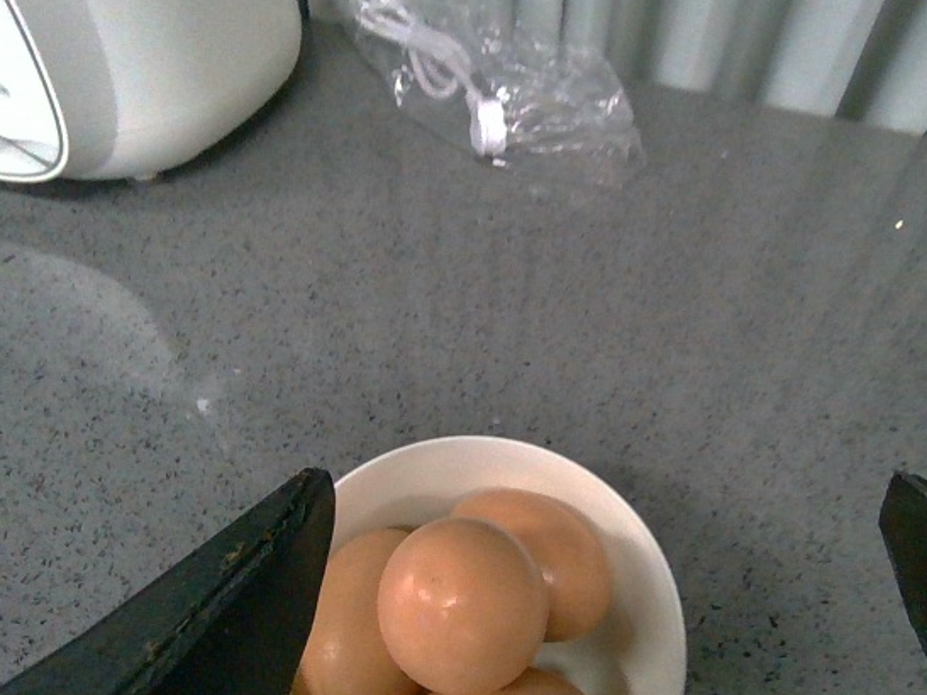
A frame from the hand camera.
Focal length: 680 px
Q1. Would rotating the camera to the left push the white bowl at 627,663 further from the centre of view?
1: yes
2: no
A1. 1

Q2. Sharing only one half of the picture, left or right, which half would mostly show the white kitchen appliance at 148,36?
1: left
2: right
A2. 1

